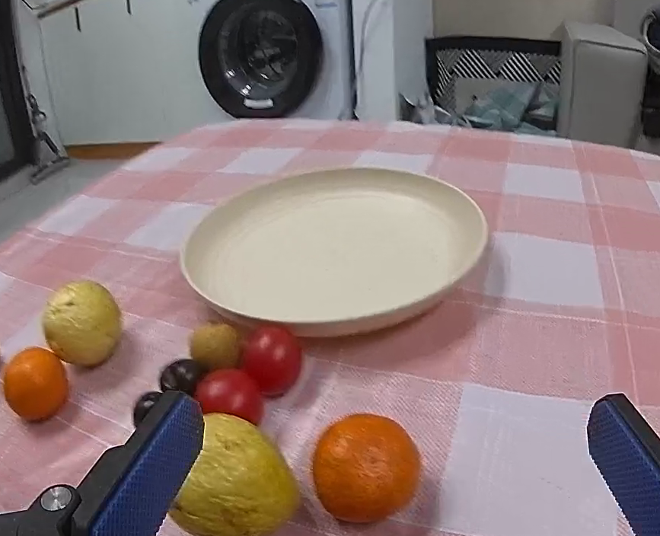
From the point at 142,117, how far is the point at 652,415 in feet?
6.951

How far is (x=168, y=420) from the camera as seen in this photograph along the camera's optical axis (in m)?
0.096

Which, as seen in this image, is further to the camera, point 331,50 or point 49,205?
point 49,205

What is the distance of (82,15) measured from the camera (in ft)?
5.727

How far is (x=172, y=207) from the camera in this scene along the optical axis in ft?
1.377

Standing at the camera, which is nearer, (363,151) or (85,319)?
(85,319)

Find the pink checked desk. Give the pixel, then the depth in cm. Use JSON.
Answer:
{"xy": [565, 337], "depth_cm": 22.2}

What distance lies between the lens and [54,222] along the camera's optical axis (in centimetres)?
43.6

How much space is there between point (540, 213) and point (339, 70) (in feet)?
3.910

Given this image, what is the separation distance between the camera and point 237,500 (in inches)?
5.20

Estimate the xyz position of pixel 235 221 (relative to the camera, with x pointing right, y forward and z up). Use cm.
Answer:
(-7.2, 34.8, 3.5)

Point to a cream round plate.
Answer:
(450, 269)

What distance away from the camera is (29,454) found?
0.630 ft

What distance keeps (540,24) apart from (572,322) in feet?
5.701

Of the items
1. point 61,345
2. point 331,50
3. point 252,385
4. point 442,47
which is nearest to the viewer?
point 252,385

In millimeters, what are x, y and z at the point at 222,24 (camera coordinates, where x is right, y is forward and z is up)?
(-389, 1406, 818)

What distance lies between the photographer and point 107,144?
208.5cm

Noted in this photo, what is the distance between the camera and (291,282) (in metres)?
0.289

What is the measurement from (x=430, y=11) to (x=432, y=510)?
6.076 feet
